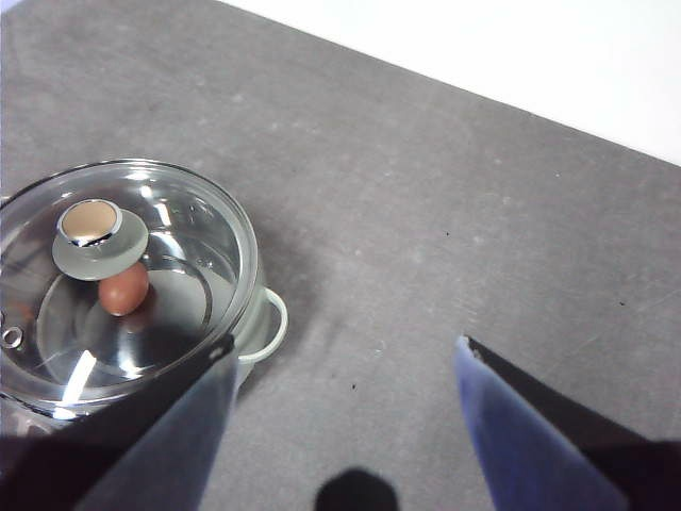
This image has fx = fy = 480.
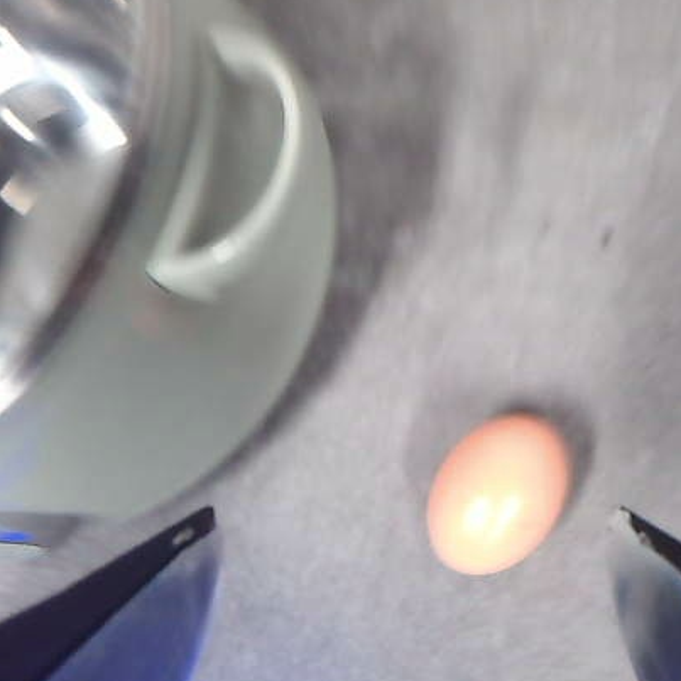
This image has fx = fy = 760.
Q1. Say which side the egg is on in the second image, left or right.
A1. Right

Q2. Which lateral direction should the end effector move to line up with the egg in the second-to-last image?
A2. Left

